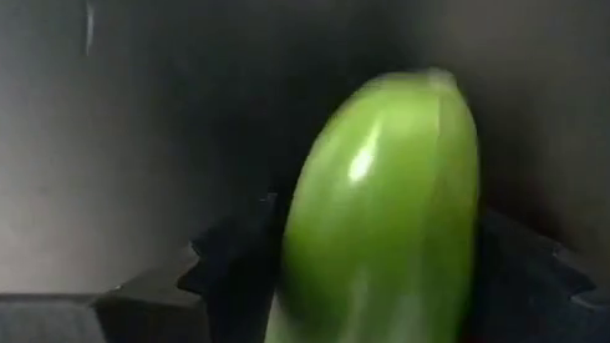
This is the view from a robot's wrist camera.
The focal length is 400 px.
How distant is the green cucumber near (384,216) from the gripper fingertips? 3.2 centimetres
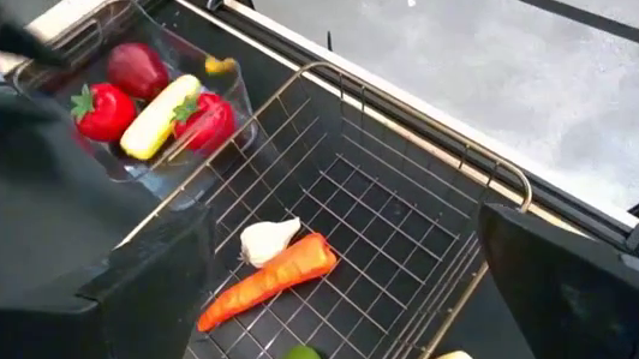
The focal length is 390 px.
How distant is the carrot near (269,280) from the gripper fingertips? 27.5 centimetres
